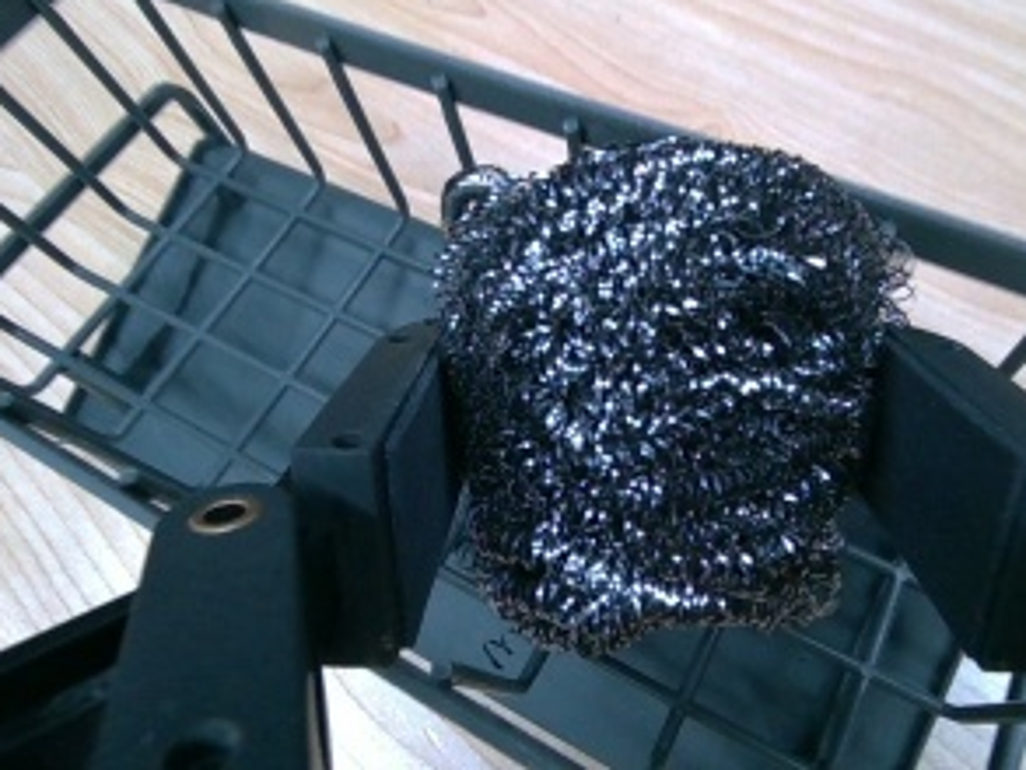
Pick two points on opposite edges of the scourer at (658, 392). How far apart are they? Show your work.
Real size ≈ 4.6 cm
Opposite edges: (466, 419), (872, 363)
Apparent size = √((872 - 466)² + (419 - 363)²) = 410 px
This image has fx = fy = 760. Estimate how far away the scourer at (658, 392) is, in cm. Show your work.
Distance from the camera = focal length × real size / apparent size = 760 × 4.6 / 410 = 8.5 cm
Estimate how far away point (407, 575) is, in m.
0.073
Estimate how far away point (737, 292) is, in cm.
7.9
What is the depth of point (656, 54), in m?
0.273
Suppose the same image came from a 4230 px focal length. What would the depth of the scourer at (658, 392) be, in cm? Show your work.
Distance from the camera = focal length × real size / apparent size = 4230 × 4.6 / 410 = 47.5 cm
